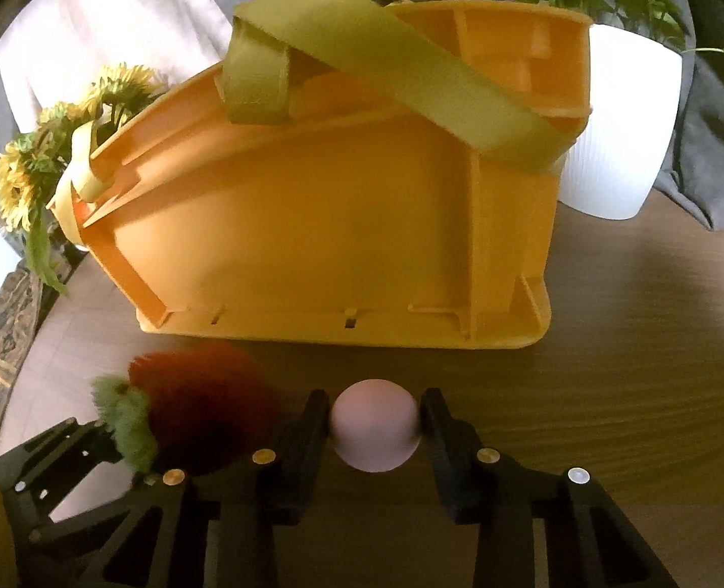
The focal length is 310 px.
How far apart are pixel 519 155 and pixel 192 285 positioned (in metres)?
0.180

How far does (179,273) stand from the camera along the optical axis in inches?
6.39

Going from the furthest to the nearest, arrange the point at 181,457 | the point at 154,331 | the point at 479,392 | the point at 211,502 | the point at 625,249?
the point at 154,331 → the point at 625,249 → the point at 479,392 → the point at 181,457 → the point at 211,502

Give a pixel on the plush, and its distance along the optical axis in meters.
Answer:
(202, 412), 0.115 meters

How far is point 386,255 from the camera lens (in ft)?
0.404

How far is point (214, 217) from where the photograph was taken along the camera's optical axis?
12.1 cm

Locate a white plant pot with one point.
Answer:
(622,134)

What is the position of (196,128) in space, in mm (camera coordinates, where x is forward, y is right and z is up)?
(83, -56, 57)

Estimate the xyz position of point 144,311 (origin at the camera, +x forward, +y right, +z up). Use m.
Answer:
(0.186, -0.159, -0.010)

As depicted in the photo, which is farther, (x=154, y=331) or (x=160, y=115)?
(x=154, y=331)

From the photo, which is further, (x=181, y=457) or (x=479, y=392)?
(x=479, y=392)

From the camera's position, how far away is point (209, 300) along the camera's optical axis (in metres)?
0.180

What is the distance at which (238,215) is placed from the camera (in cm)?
11.8

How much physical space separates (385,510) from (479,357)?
3.29 inches

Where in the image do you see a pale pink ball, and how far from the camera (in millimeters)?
(375, 424), 95 millimeters

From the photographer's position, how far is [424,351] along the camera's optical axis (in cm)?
15.1

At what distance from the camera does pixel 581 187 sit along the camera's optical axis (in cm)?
18.5

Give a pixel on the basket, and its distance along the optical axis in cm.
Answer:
[330,219], 11.2 cm

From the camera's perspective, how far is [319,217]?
0.112m

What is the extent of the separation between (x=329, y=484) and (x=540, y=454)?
0.302 ft

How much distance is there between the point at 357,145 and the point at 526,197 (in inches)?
2.24
